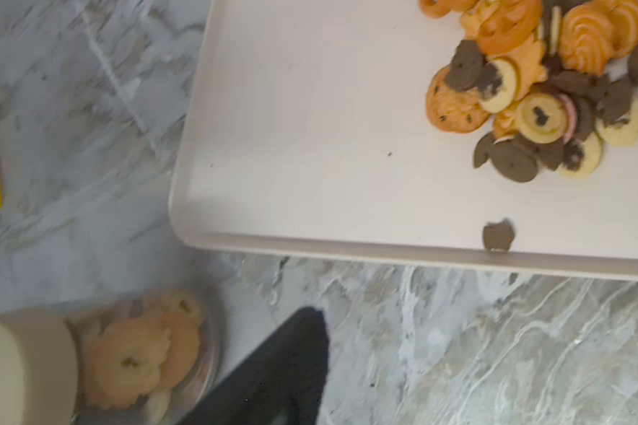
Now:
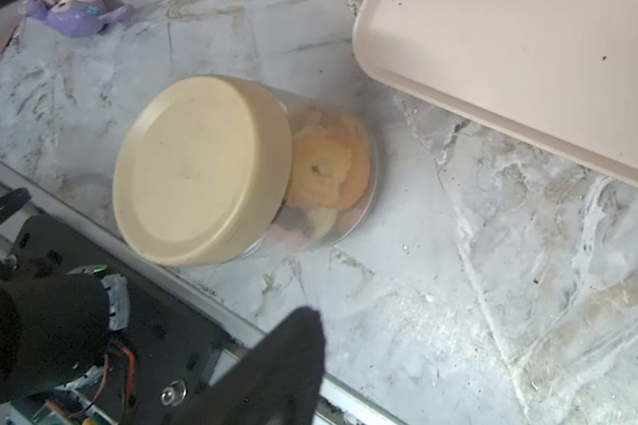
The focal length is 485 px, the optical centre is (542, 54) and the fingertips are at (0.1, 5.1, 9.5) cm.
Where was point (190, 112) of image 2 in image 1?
out of view
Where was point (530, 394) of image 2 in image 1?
out of view
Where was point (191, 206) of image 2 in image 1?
out of view
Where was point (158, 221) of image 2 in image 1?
out of view
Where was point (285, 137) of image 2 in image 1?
[66, 351]
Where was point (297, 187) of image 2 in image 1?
[103, 389]
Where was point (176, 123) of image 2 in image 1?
out of view
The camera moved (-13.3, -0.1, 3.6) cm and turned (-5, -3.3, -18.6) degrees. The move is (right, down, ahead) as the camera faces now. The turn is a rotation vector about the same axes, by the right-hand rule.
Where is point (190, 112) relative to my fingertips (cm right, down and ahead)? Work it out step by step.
Match in image 1: out of view, so can't triangulate
Estimated depth ≈ 23.2 cm
Right of the camera ≈ -16.9 cm
Down from the camera ≈ 2.6 cm
Offset = (right, down, depth) − fingertips = (-16.9, 2.6, 23.2) − (0.1, 5.1, 9.5) = (-17.0, -2.5, 13.7) cm
Between the fingers? no
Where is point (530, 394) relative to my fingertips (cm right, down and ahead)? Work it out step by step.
Match in image 1: out of view, so can't triangulate
Estimated depth ≈ 26.7 cm
Right of the camera ≈ -0.7 cm
Down from the camera ≈ 17.5 cm
Offset = (right, down, depth) − fingertips = (-0.7, 17.5, 26.7) − (0.1, 5.1, 9.5) = (-0.8, 12.4, 17.2) cm
Between the fingers? no
